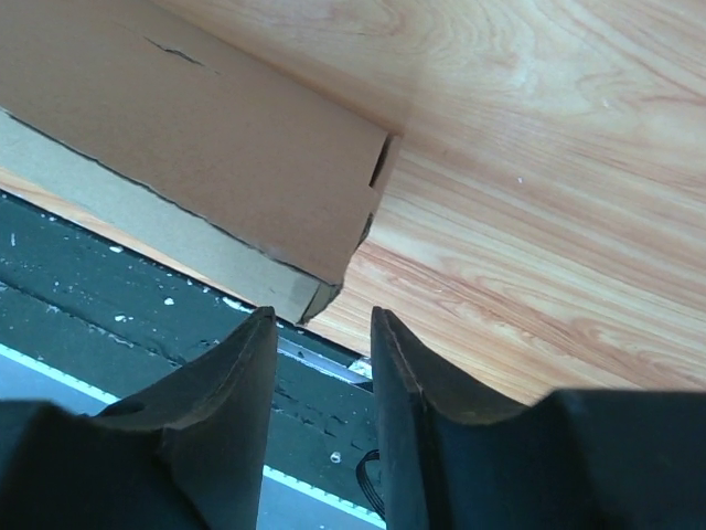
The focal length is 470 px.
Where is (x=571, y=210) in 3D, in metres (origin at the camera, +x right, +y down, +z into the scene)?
(0.102, -0.026, 0.227)

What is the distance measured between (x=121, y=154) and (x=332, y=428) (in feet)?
0.743

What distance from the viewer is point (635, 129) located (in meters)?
0.208

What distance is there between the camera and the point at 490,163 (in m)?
0.223

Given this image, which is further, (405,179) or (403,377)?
(405,179)

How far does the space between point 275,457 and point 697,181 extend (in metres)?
0.288

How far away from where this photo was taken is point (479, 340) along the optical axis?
26.6cm

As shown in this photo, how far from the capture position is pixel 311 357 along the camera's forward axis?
0.945ft

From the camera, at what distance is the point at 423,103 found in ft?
0.705

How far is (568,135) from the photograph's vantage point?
21.3 cm

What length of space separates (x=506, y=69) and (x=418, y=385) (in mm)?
167

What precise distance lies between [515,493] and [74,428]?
1.59 inches

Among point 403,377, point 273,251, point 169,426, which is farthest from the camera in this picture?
point 273,251

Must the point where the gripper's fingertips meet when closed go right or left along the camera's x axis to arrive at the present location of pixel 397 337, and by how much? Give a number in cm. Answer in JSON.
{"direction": "right", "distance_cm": 2.6}

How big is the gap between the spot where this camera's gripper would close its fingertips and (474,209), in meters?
0.121

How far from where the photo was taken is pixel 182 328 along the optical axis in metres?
0.291

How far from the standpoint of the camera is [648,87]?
20.0cm

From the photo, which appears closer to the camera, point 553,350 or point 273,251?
point 273,251

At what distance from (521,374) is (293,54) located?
0.680ft

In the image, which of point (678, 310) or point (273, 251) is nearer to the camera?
point (273, 251)

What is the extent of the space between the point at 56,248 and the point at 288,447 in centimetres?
19.7

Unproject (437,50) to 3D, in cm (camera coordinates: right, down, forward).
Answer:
(3.6, -9.2, 20.4)

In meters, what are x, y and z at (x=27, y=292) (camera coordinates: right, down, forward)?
(-0.213, 0.018, 0.294)

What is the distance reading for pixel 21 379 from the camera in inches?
13.05

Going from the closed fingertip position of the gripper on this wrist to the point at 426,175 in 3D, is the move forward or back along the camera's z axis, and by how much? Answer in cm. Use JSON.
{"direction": "forward", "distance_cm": 8.0}

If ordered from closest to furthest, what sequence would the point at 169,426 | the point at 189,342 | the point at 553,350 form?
the point at 169,426 → the point at 553,350 → the point at 189,342

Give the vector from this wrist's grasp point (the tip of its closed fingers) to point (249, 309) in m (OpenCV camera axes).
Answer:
(-0.046, 0.009, 0.129)
